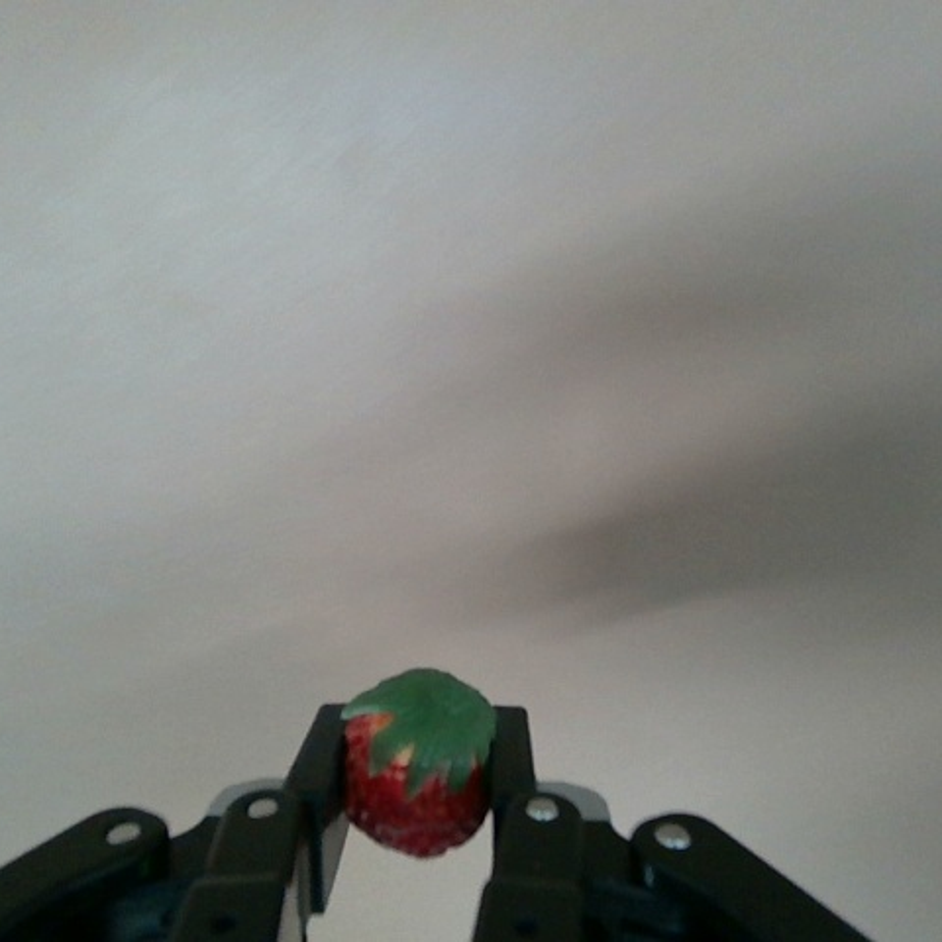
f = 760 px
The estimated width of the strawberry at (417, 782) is 25 mm.
